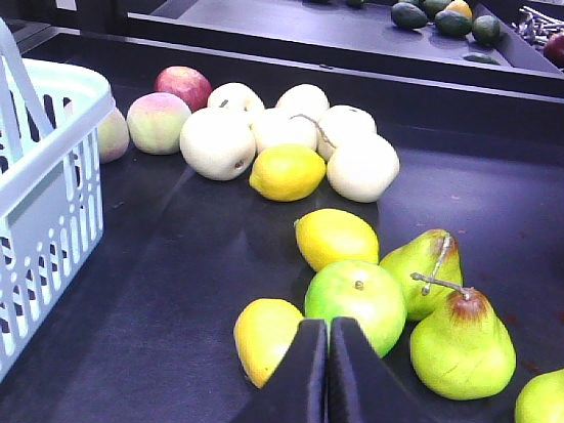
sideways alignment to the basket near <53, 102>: left by 22.9cm
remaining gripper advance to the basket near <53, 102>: 34.9cm
